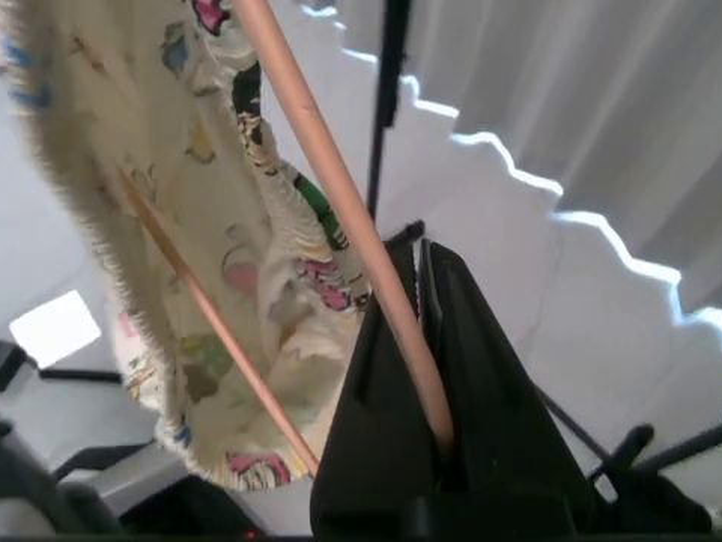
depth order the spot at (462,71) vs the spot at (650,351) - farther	spot at (462,71)
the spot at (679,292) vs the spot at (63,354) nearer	spot at (63,354)
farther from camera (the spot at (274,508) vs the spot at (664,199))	spot at (664,199)
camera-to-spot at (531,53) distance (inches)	49.6
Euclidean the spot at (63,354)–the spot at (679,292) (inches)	59.4
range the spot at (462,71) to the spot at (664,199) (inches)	26.6
